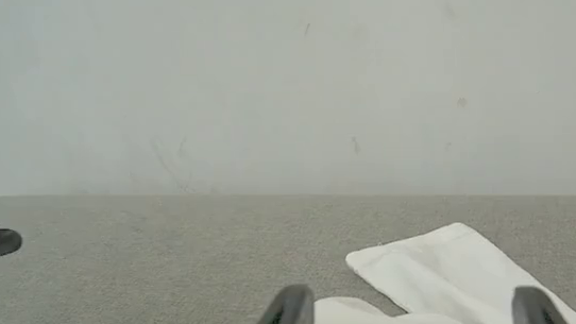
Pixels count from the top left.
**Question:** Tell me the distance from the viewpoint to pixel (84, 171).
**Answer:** 799 mm

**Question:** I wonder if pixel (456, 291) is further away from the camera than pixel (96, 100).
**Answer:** no

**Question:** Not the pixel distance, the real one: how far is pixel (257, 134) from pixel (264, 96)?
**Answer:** 51 mm

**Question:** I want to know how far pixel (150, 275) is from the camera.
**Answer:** 413 mm

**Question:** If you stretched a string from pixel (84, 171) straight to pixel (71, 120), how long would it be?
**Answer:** 77 mm

